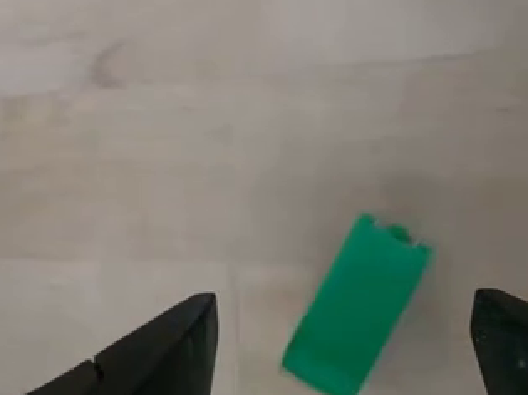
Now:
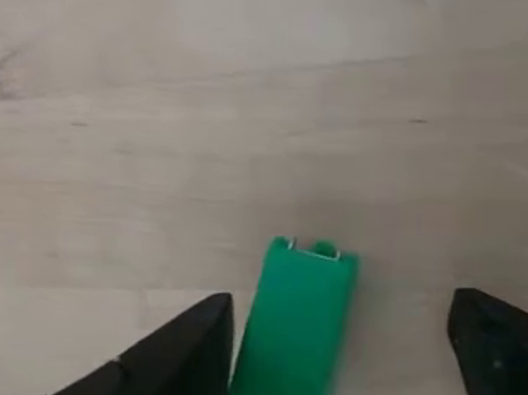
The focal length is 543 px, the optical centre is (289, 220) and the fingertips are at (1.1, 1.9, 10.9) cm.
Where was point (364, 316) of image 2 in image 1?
[435, 292]
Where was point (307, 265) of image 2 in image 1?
[382, 247]
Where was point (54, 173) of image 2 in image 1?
[151, 156]
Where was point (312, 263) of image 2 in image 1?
[387, 245]
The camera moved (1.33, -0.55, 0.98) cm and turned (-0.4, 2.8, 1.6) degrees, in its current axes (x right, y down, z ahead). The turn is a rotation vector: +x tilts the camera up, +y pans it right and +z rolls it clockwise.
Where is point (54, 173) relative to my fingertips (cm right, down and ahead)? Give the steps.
Same point in image 1: (151, 156)
Lens distortion: small
Without the rotation = (151, 156) rotated by (0.4, -2.8, -1.6) degrees = (120, 156)
Parallax in x = 120 - 54 = 66 px
Pixels from centre = 120 - 289 = -169 px
Depth = (focal length × move right - pixels from centre × move ahead) / parallax = (543 × 1.33 - (-169) × 0.98) / 66 = (722.19 - (-165.62)) / 66 = 887.81 / 66 = 13.5 cm
Right of the camera = (x - centre x) × depth / focal length = (54 - 289) × 13.5 / 543 = -5.8 cm
Down from the camera = (y - centre y) × depth / focal length = (173 - 220) × 13.5 / 543 = -1.2 cm
From the fingertips = (right, down, depth) - fingertips = (-5.8, -1.2, 13.5) - (1.1, 1.9, 10.9) = (-6.9, -3.1, 2.6) cm
Would closing now pinch that exact spot? no
